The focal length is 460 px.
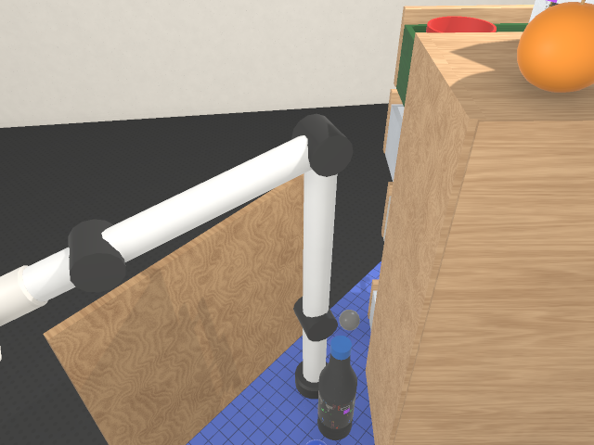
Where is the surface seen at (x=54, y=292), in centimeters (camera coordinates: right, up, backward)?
(-25.1, -7.2, -47.3)

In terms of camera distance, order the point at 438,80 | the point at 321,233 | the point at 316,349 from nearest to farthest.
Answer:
the point at 438,80 → the point at 321,233 → the point at 316,349

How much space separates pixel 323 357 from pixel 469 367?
31.2 centimetres

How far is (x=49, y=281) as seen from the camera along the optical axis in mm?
464

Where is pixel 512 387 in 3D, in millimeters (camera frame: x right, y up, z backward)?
(258, -197, -547)

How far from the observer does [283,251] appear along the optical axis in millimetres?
1295

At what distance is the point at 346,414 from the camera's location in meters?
0.731

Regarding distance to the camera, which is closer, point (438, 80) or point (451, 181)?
point (451, 181)

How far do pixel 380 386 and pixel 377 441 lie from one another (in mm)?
107

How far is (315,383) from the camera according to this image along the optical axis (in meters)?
0.823

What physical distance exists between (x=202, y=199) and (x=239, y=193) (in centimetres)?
4.1

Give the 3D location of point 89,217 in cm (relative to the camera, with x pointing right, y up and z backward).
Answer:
(-111.3, 2.7, -245.3)

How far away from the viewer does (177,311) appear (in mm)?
1055

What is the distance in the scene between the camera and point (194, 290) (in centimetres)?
106.8

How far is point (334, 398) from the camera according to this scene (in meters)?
0.694

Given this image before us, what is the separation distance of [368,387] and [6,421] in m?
1.407

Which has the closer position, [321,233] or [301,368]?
[321,233]

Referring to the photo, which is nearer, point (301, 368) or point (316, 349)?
point (316, 349)

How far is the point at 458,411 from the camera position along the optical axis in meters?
0.584

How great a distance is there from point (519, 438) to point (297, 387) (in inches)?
14.66

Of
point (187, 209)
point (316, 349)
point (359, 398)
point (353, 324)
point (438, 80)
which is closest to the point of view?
point (438, 80)

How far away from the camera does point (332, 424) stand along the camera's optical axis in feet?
2.442

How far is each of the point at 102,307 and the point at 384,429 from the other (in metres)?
0.561
